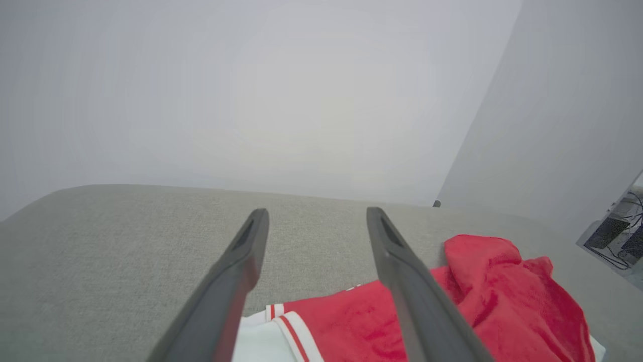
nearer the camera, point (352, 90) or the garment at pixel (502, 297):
garment at pixel (502, 297)
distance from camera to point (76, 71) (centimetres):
48
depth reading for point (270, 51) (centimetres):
53
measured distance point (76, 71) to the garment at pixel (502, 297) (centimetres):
81
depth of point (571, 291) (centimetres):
36
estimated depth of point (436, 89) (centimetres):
64
